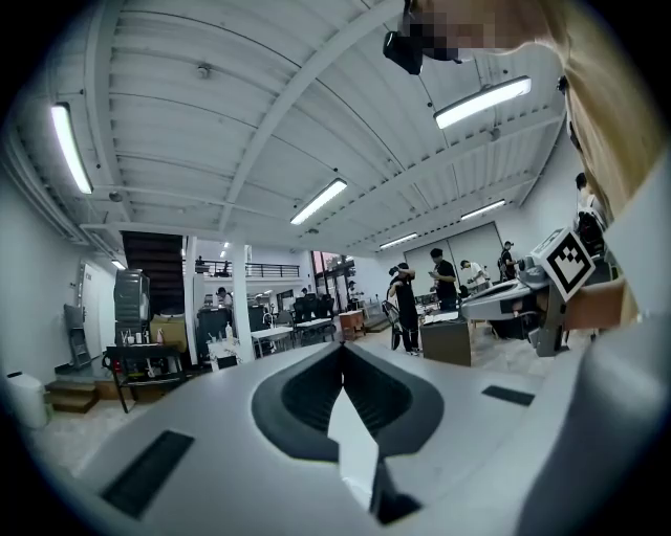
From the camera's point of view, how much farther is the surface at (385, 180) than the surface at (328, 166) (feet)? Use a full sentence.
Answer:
Taking the surface at (328, 166) as the reference, the surface at (385, 180) is farther away by 1.4 ft.
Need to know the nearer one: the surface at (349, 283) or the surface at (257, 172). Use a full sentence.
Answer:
Of the surface at (349, 283) and the surface at (257, 172), the camera is closer to the surface at (257, 172).
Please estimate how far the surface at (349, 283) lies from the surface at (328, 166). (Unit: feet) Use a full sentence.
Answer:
The surface at (349, 283) and the surface at (328, 166) are 11.9 ft apart.
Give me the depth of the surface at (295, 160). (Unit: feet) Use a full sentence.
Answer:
In this image, the depth of the surface at (295, 160) is roughly 5.6 ft.
